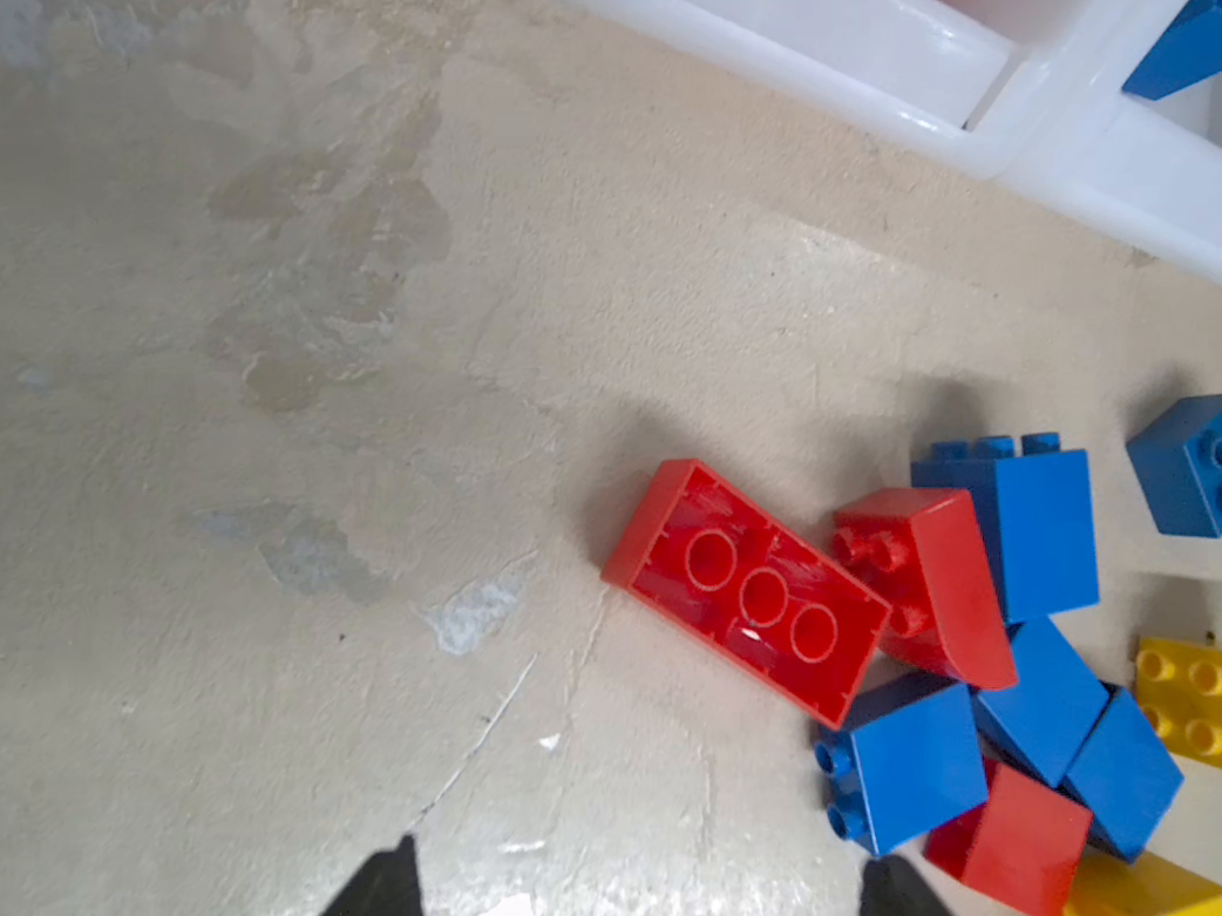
Find the true width of the red lego located at (710, 561). (in cm)
3.1 cm
Tell me the actual length of the red lego located at (710, 561). (in cm)
6.7 cm
From the red lego located at (710, 561), how far is the tall blue brick located at (1023, 479) in cm?
8.4 cm
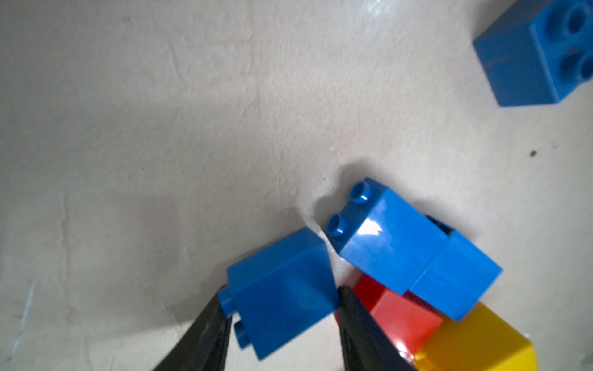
Find the true width of the tall blue brick located at (281, 291). (in cm)
3.8 cm
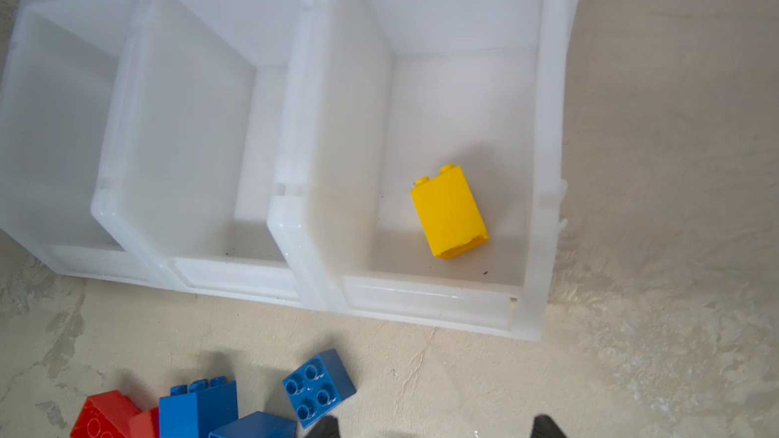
Find the true width of the square yellow brick located at (455, 229). (in cm)
3.2 cm
